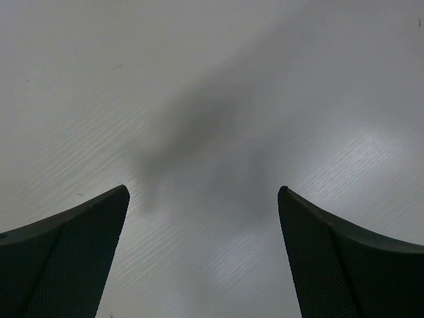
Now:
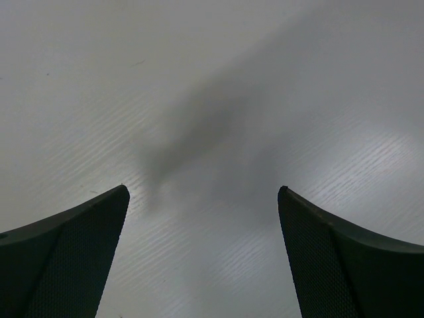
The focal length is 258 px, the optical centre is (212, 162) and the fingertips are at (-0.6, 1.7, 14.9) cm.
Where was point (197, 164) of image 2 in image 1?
[190, 164]
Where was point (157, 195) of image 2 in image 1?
[150, 195]
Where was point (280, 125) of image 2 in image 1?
[269, 124]
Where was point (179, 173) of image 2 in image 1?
[172, 173]
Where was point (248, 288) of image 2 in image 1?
[243, 286]
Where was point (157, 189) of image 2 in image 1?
[150, 189]
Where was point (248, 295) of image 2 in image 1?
[244, 293]
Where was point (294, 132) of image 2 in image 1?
[283, 130]
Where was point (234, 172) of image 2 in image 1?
[226, 171]
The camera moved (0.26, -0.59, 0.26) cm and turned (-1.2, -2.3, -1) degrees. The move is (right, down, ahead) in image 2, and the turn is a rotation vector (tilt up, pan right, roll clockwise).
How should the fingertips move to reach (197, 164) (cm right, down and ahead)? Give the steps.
Match in image 1: (190, 164)
Lens distortion: small
With the camera's turn undone = (190, 164) rotated by (1.2, 2.3, 1) degrees = (200, 158)
Shift in y = 158 - 164 = -6 px, too small to triangulate
Estimated depth: about 23.2 cm
Right of the camera = (x - centre x) * depth / focal length = (197 - 212) * 23.2 / 258 = -1.3 cm
Down from the camera = (y - centre y) * depth / focal length = (164 - 162) * 23.2 / 258 = 0.2 cm
Offset = (right, down, depth) - fingertips = (-1.3, 0.2, 23.2) - (-0.6, 1.7, 14.9) = (-0.7, -1.5, 8.3) cm
Between the fingers? no
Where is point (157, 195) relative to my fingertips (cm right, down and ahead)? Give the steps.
Match in image 1: (150, 195)
Lens distortion: small
With the camera's turn undone = (150, 195) rotated by (1.2, 2.3, 1) degrees = (160, 188)
Shift in y = 188 - 195 = -7 px, too small to triangulate
Estimated depth: about 23.0 cm
Right of the camera = (x - centre x) * depth / focal length = (157 - 212) * 23.0 / 258 = -4.9 cm
Down from the camera = (y - centre y) * depth / focal length = (195 - 162) * 23.0 / 258 = 2.9 cm
Offset = (right, down, depth) - fingertips = (-4.9, 2.9, 23.0) - (-0.6, 1.7, 14.9) = (-4.3, 1.2, 8.1) cm
Between the fingers? no
